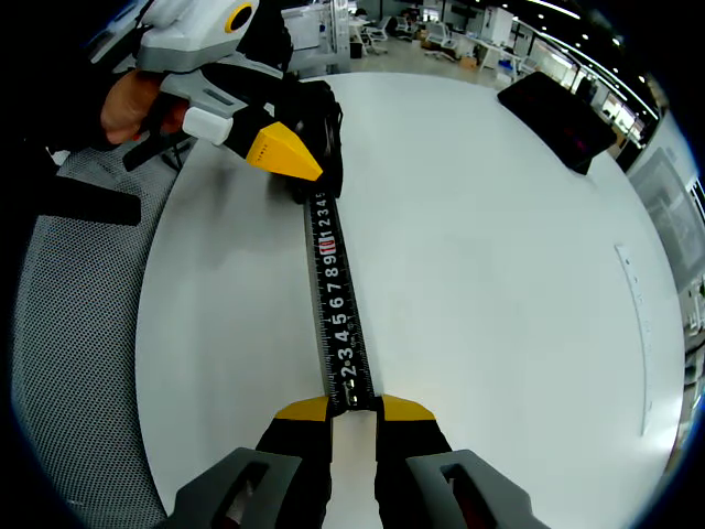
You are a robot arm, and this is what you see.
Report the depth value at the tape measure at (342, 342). The depth is 11.9 centimeters.
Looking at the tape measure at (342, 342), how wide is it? About 2.4 centimeters, judging by the image.
